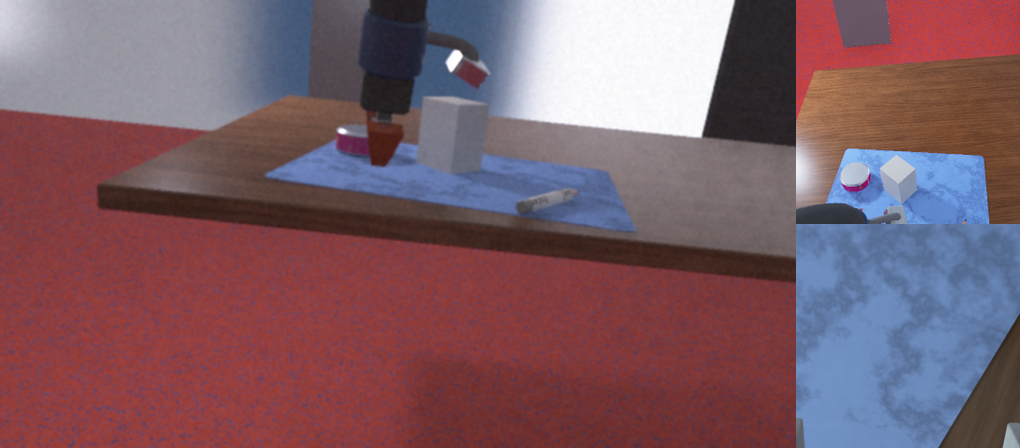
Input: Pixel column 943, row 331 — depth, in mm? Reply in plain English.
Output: Pixel column 943, row 331 is at a depth of 151 millimeters.
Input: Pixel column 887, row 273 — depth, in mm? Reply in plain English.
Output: Pixel column 887, row 273 is at a depth of 144 millimeters.
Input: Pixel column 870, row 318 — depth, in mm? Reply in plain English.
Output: Pixel column 870, row 318 is at a depth of 154 millimeters.
